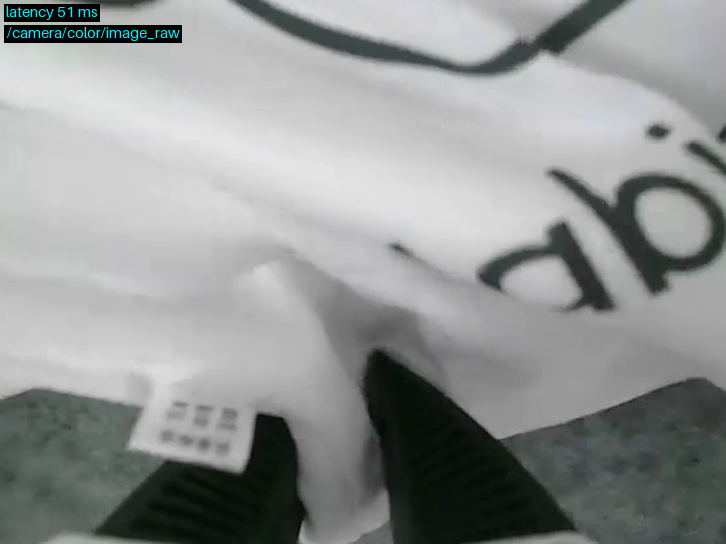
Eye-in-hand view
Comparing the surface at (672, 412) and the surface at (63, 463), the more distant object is the surface at (63, 463).
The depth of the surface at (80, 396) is 13.4 cm.
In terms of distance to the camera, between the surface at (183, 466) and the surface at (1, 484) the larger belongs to the surface at (1, 484).
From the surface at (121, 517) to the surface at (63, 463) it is 7.9 cm.
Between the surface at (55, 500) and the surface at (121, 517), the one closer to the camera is the surface at (121, 517).
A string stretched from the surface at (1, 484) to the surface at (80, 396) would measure 4.7 cm.
